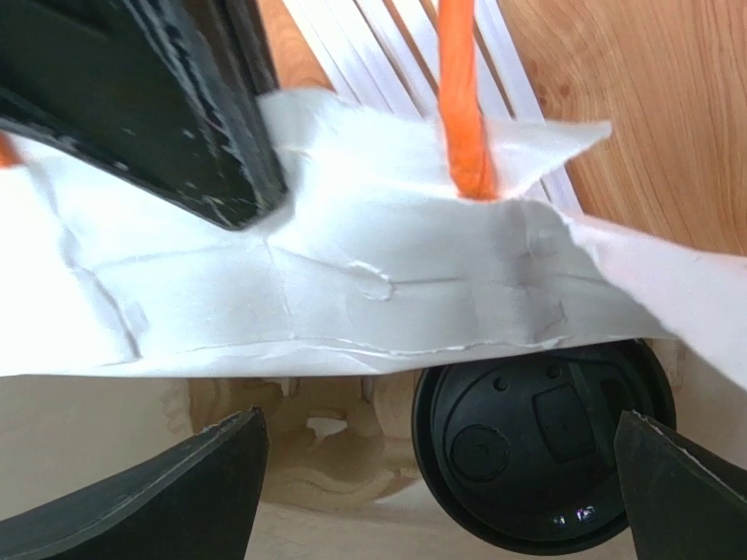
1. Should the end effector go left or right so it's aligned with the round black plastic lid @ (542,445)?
right
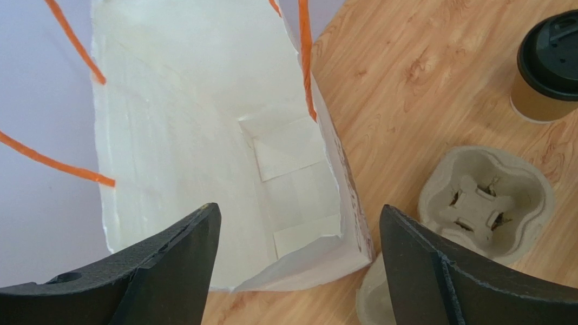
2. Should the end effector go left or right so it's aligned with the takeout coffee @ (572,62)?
right
